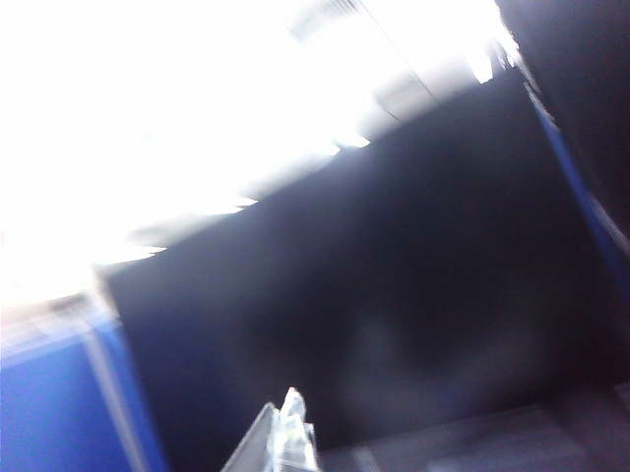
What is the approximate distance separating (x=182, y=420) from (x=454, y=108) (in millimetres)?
550

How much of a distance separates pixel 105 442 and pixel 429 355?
0.66 metres

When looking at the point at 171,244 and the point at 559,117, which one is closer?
the point at 559,117

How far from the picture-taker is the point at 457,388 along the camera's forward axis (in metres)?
0.48

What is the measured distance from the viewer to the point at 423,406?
50.1 centimetres

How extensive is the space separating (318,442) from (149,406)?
0.898 feet

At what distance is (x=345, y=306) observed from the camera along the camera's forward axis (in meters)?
0.53

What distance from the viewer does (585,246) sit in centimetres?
42.2

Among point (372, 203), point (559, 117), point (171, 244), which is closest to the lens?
point (559, 117)

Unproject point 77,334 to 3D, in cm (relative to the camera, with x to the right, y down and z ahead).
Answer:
(-46.1, 19.0, 85.2)

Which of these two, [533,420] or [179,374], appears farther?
[179,374]

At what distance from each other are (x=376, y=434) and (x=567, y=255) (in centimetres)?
29.1

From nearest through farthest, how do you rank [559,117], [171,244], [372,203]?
[559,117]
[372,203]
[171,244]

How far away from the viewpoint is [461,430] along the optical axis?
0.49 m

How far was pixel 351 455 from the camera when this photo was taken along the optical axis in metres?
0.54

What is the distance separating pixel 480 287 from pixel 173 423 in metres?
0.48

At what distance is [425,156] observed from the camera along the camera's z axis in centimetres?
47.3

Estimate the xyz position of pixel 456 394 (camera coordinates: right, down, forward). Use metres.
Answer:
(0.146, 0.173, 0.486)

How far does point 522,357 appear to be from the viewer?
45.4 cm

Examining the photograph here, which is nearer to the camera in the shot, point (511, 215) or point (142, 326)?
point (511, 215)

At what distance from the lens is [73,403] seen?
0.80 m

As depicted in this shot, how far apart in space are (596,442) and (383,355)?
217mm

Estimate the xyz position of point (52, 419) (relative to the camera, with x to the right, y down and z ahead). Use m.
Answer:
(-0.451, 0.312, 0.755)
